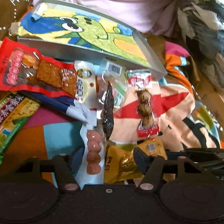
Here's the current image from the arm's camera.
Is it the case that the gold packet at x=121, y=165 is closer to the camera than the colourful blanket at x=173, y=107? Yes
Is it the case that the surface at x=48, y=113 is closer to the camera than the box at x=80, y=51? Yes
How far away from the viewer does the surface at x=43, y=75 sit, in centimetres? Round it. ~15 centimetres
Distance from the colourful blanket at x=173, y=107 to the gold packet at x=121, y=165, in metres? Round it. ~0.24 metres
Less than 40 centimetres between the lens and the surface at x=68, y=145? Yes
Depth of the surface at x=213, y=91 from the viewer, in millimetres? ~441 millimetres
